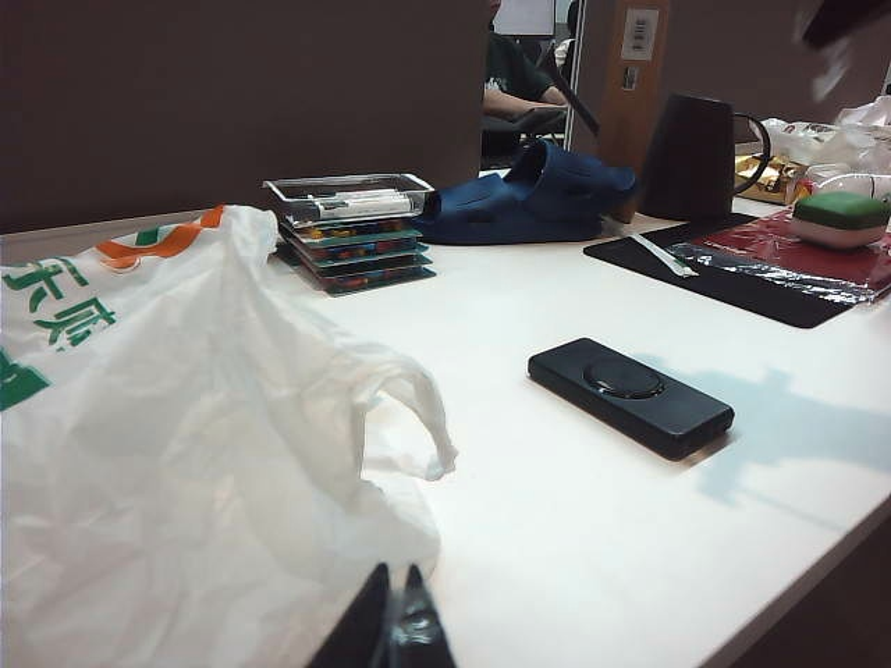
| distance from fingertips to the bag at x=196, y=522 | 182 mm |
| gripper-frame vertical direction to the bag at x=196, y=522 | down |
